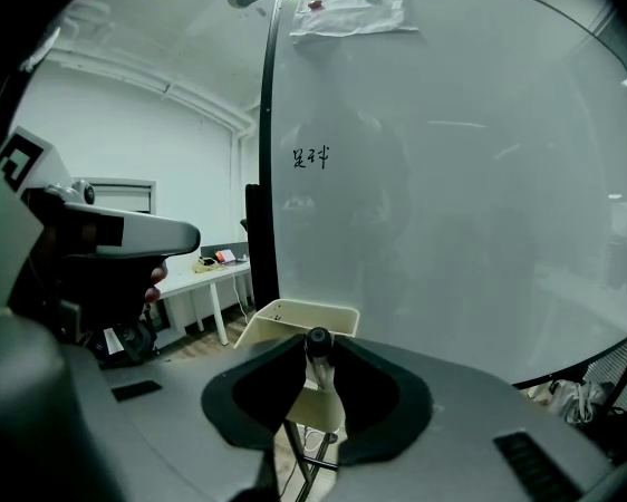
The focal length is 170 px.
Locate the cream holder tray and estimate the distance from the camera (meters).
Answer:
[298,314], 0.223 meters

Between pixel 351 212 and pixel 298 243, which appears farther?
pixel 298 243

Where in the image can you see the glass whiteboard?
(442,200)

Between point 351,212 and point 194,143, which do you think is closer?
point 351,212

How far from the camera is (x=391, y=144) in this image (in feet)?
0.529

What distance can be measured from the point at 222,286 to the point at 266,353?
2462 millimetres

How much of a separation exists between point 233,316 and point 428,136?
2.588 meters

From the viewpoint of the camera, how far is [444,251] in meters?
0.156

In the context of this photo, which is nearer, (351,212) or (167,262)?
(351,212)

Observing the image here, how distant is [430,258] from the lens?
16.3 centimetres

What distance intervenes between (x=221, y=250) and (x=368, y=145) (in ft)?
7.414

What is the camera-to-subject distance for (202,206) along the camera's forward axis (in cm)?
196.5

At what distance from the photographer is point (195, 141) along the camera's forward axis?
1781mm

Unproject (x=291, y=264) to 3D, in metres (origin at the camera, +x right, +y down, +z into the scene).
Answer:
(-0.029, 0.019, 0.225)

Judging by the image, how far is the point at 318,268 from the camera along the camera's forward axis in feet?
0.698

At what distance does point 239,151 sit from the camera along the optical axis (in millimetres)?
2366

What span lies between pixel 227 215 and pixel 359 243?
2.525 metres

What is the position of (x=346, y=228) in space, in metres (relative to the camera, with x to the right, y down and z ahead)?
(0.038, -0.027, 0.193)

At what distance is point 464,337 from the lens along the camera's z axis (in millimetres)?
154
